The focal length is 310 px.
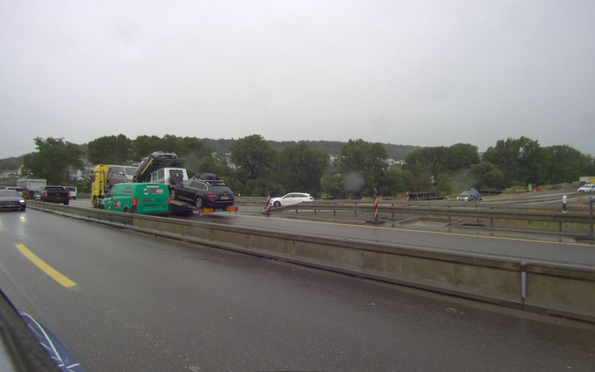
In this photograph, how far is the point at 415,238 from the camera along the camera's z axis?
9402 millimetres

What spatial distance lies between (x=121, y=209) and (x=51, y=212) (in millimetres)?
9112

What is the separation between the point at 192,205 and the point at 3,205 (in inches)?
625

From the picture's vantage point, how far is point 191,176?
782 inches

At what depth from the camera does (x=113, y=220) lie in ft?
42.0

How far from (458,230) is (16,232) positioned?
53.2ft

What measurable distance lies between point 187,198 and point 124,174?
9.06m

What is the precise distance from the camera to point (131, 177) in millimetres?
22700

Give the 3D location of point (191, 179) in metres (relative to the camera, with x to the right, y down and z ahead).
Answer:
(-6.47, -0.33, 19.79)

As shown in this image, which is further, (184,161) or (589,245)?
(184,161)

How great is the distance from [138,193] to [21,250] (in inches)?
236

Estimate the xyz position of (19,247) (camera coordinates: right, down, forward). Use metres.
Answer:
(-7.28, 1.61, 8.25)

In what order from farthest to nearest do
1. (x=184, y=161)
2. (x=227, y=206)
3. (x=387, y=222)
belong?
1. (x=184, y=161)
2. (x=227, y=206)
3. (x=387, y=222)

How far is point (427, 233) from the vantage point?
10435 millimetres

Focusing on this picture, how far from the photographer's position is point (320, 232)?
1106 cm

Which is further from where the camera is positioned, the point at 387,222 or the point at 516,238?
the point at 387,222

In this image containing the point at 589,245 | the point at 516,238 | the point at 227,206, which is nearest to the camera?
the point at 589,245

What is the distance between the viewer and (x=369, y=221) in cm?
1379

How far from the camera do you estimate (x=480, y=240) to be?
1169 cm

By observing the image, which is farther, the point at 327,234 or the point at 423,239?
the point at 327,234

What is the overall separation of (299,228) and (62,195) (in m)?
23.6

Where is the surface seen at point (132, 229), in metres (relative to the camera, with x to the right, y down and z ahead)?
(-5.89, 1.58, 11.34)

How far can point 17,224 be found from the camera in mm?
14073
